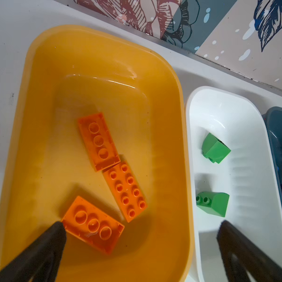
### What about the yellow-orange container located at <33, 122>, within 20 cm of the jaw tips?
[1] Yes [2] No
1

